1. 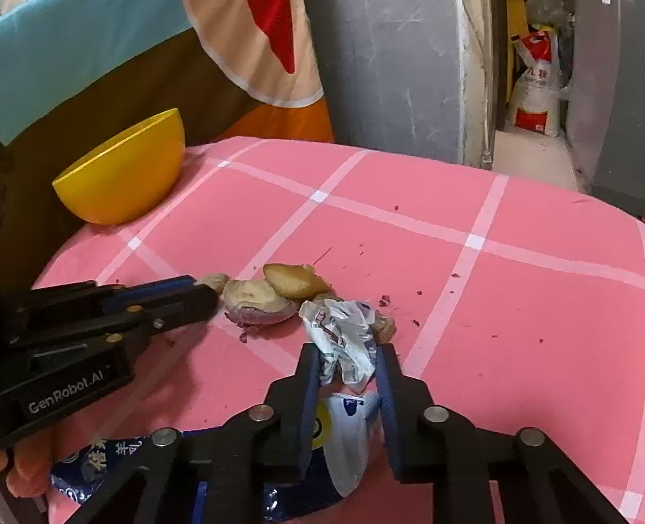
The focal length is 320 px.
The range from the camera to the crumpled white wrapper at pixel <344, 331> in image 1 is 12.3 cm.
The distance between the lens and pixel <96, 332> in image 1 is 9.8 cm.
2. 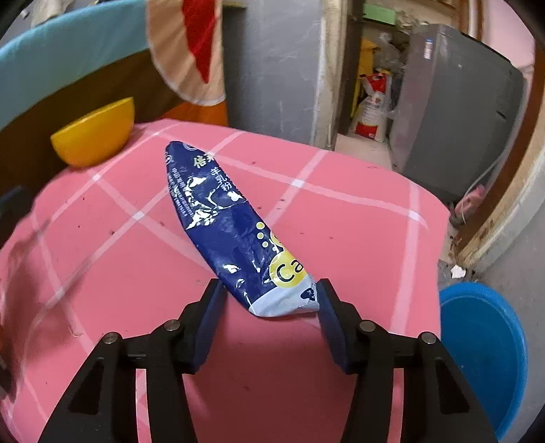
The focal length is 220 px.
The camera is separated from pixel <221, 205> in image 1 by 22.4 cm.
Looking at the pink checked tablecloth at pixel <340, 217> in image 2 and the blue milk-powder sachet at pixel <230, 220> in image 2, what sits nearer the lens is the blue milk-powder sachet.
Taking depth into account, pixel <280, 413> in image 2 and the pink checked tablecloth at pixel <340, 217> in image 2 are 13.6 cm apart.
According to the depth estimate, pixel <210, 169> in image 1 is 26.4 cm from the camera.
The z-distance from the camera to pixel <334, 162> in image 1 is 23.6 cm.
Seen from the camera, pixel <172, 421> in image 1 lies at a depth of 12.3 cm.
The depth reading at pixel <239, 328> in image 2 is 10.7 cm.
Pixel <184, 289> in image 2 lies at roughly 12.4 cm from the camera.
